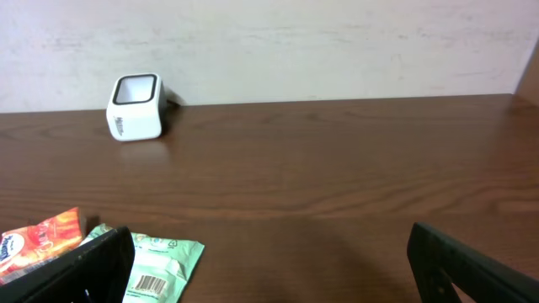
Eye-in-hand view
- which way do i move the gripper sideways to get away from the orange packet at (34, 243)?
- Right
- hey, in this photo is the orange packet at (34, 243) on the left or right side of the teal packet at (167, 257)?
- Left
